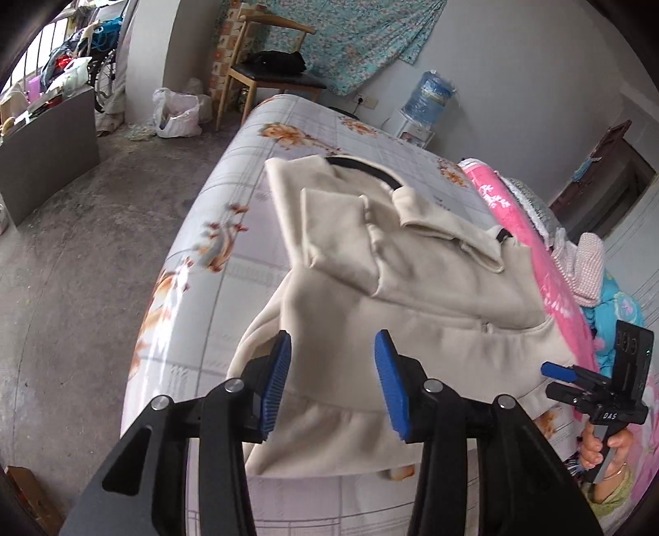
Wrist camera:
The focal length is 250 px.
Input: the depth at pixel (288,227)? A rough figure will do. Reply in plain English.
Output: 223 millimeters or so.
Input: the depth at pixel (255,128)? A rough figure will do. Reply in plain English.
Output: 354 millimeters or so.
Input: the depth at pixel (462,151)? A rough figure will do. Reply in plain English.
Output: 1801 millimeters or so.
